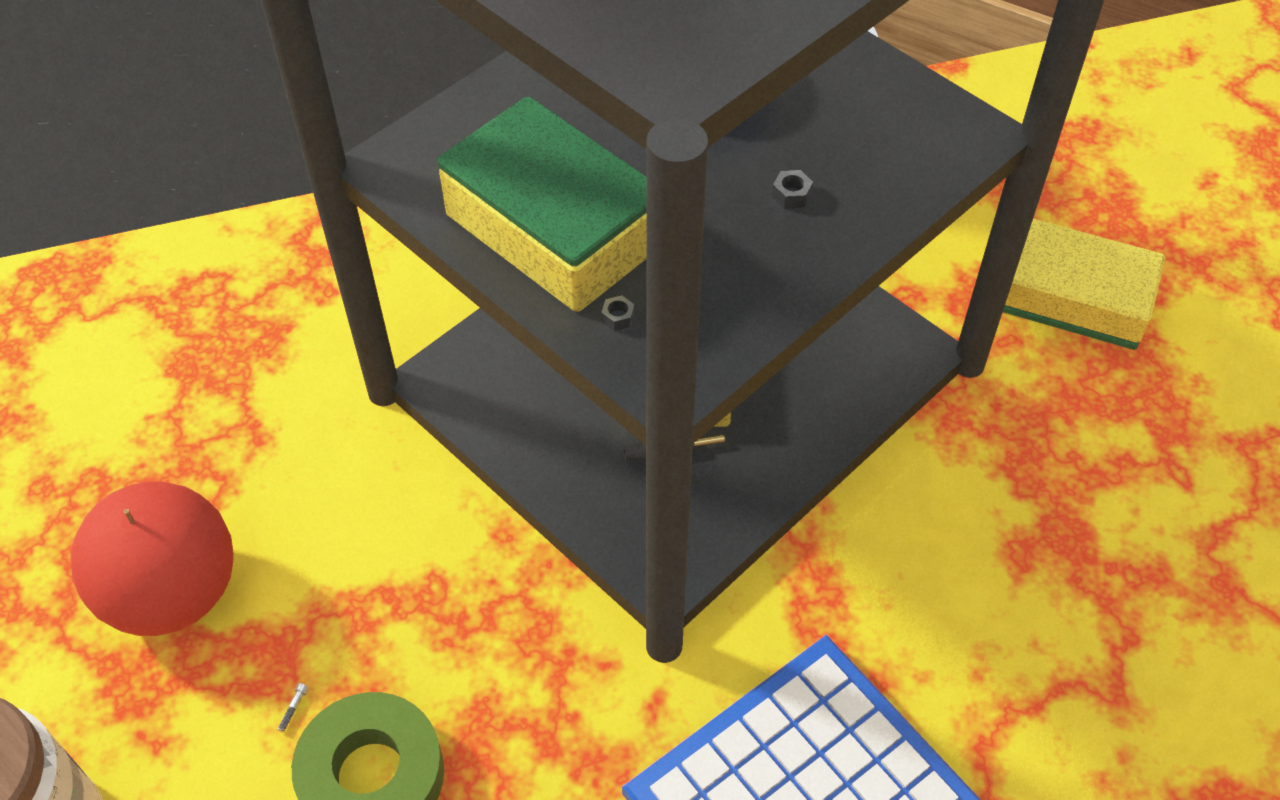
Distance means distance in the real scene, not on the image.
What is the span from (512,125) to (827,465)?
10.45 inches

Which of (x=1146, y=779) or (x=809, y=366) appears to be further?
(x=809, y=366)

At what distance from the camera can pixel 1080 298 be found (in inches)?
32.27

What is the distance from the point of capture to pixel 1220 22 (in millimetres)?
1006

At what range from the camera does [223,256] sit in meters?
0.880

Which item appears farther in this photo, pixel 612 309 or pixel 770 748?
pixel 770 748

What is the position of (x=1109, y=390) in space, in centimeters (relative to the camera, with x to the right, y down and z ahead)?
(27.2, -0.5, 81.8)

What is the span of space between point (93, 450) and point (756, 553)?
1.234 feet

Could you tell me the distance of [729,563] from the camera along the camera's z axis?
73.7 centimetres

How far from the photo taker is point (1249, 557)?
29.67 inches

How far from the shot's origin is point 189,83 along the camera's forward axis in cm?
193.3

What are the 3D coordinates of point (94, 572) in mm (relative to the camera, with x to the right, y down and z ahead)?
(-262, 83, 680)

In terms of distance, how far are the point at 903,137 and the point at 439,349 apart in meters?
0.297

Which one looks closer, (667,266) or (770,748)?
(667,266)

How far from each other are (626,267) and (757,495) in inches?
7.50

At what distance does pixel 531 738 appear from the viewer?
2.282ft

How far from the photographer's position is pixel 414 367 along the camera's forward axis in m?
0.812

